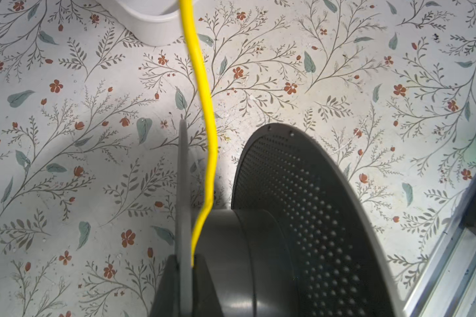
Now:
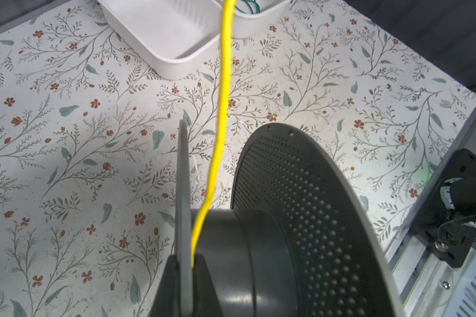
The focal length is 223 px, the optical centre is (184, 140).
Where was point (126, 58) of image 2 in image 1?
[94, 19]
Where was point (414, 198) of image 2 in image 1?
[467, 181]
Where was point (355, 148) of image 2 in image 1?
[396, 123]
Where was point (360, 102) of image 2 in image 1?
[400, 60]
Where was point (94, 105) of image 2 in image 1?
[54, 88]
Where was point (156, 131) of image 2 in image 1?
[141, 119]
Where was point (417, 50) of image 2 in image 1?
out of view
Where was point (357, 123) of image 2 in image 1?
[398, 89]
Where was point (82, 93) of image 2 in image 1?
[37, 73]
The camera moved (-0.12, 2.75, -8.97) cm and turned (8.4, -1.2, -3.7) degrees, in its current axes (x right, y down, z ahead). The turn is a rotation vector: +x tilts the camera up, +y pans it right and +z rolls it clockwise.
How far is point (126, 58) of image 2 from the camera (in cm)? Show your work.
Same point in image 1: (94, 19)
Lens distortion: small, but non-square pixels can throw off triangulation
Depth ≈ 42.9 cm
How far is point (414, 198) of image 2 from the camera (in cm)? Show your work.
Same point in image 1: (467, 181)
Lens distortion: small
With the camera's turn undone = (467, 181) rotated by (-8.4, 1.2, 3.7) degrees = (489, 238)
Parallax in x = 489 - 414 = 75 px
Pixels from centre = 489 - 184 = 305 px
Depth = (focal length × move right - pixels from centre × move ahead) / parallax = (223 × (-0.12) - 305 × (-8.97)) / 75 = (-26.76 - (-2735.85)) / 75 = 2709.09 / 75 = 36.1 cm
